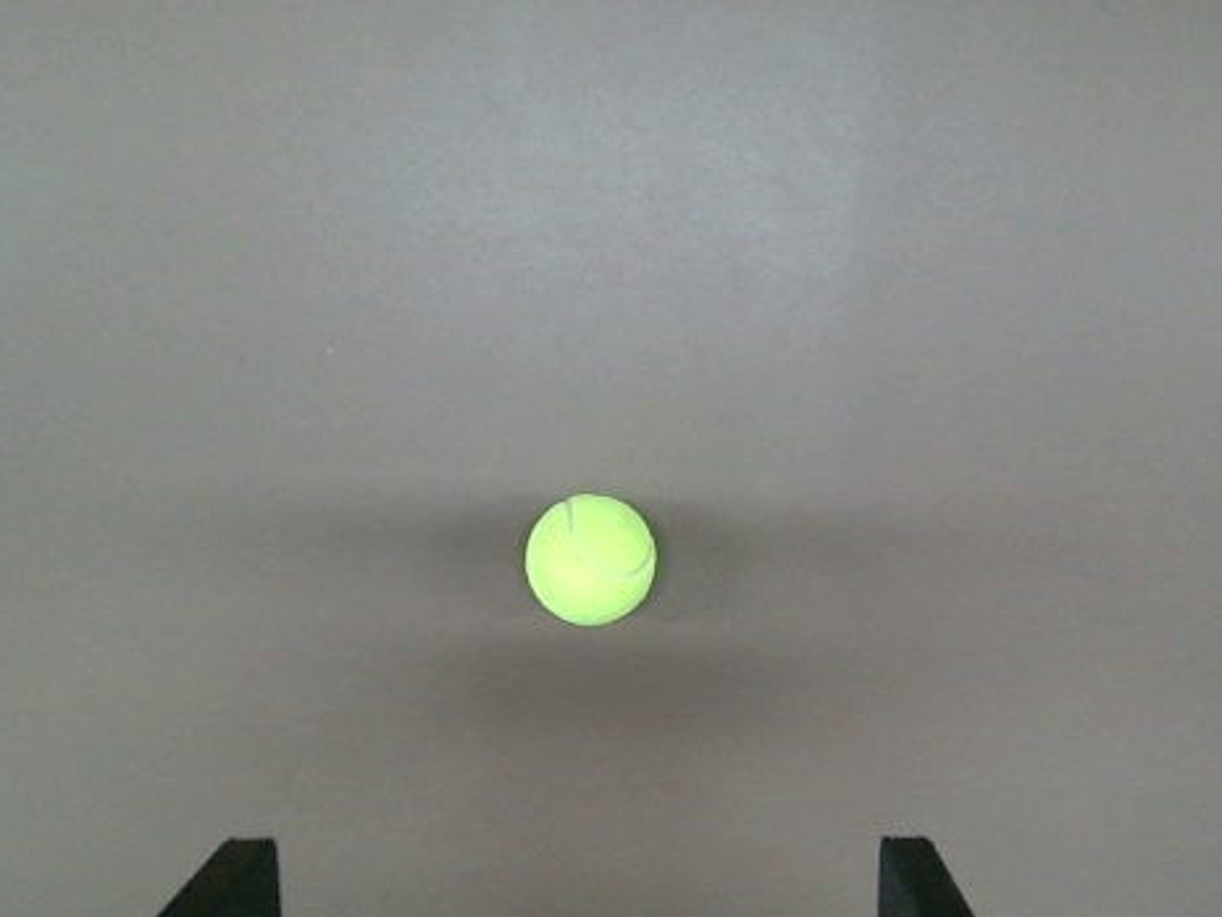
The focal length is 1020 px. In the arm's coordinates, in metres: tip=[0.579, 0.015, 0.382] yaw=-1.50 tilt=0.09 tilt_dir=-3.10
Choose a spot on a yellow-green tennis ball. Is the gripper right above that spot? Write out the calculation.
Yellow-green tennis ball: pixel (589, 542)
Where the gripper would land: (628, 466)
Offset right in the image ≈ -0.017 m
Offset up in the image ≈ -0.021 m
Image right, in the arm's axes = (cos(yaw), sin(yaw)) = (cos(-1.50), sin(-1.50)) = (0.071, -0.997)
Image up, in the arm's axes = (-sin(yaw), cos(yaw)) = (0.997, 0.071)
Move = offset right × image right + offset up × image up = -0.017 × (0.071, -0.997) + (-0.021) × (0.997, 0.071) = (-0.022, 0.015) m
Target = tip + move = (0.579, 0.015) + (-0.022, 0.015) = (0.557, 0.030) m
Length of the move = √((-0.022)² + 0.015²) = 0.027 m
Lined up (within 0.02 m)? 0.027 ≥ 0.02, so no
